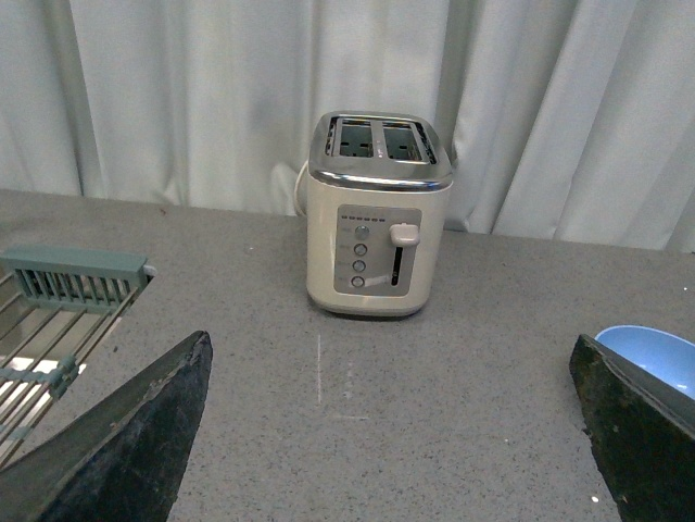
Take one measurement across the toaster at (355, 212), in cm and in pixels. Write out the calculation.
Actual span ≈ 14.3 cm
Edge pixels: (306, 210), (444, 218)
Span in pixels = √((444 - 306)² + (218 - 210)²) = 138 px
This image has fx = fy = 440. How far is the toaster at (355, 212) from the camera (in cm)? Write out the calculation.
Depth = focal length · actual span / span in pixels = 440 · 14.3 / 138 = 45.6 cm
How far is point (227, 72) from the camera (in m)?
0.626
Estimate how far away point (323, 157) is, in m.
0.444
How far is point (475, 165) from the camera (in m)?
0.637
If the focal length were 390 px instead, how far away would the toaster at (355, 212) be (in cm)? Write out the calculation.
Depth = focal length · actual span / span in pixels = 390 · 14.3 / 138 = 40.4 cm
